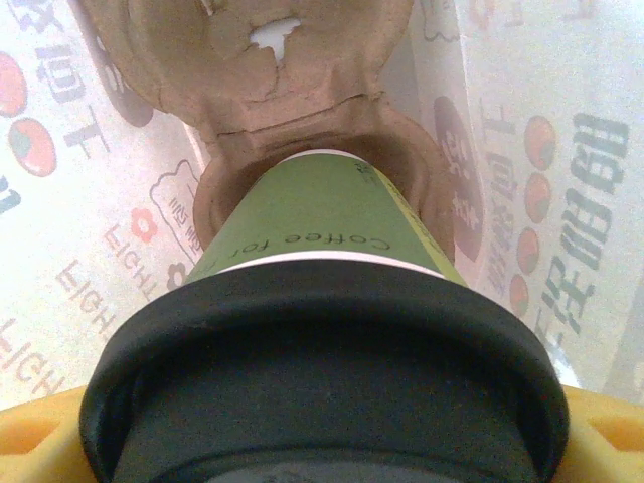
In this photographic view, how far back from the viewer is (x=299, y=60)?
0.144m

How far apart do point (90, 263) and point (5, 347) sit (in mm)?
31

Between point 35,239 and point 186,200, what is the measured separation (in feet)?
0.224

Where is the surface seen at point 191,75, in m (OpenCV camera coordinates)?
(-0.049, -0.064, 0.147)

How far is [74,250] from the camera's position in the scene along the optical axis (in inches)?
4.40

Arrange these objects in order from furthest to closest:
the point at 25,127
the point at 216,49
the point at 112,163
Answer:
the point at 216,49 > the point at 112,163 > the point at 25,127

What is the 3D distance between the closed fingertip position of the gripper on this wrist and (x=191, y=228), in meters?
0.099

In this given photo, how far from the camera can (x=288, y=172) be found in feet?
0.391

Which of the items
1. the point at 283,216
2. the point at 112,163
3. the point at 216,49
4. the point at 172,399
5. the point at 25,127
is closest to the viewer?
the point at 172,399

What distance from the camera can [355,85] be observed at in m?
0.142

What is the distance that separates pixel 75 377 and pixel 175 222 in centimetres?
6.8

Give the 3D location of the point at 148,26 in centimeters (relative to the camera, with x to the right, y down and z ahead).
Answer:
(-6.1, -7.7, 13.8)

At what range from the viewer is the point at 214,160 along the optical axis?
0.156m

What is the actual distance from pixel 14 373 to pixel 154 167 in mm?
86

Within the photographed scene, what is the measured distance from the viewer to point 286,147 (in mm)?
152

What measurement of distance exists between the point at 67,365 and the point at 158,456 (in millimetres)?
68

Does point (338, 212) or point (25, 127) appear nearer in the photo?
point (338, 212)

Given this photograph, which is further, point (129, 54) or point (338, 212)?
point (129, 54)

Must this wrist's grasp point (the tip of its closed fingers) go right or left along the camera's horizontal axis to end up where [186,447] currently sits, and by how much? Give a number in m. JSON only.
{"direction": "left", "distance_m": 0.018}

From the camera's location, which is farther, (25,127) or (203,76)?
(203,76)

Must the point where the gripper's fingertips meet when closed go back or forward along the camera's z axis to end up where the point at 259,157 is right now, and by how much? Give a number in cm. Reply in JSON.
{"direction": "forward", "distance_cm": 6.2}

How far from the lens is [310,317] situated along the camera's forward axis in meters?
0.054

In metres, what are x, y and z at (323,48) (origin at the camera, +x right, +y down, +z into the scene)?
(0.000, -0.071, 0.142)

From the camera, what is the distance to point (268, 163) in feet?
0.517

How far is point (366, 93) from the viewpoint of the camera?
14.5 cm

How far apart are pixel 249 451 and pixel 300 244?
3.3cm

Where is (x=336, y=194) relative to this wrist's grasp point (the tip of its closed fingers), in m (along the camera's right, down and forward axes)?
(0.003, -0.047, 0.001)
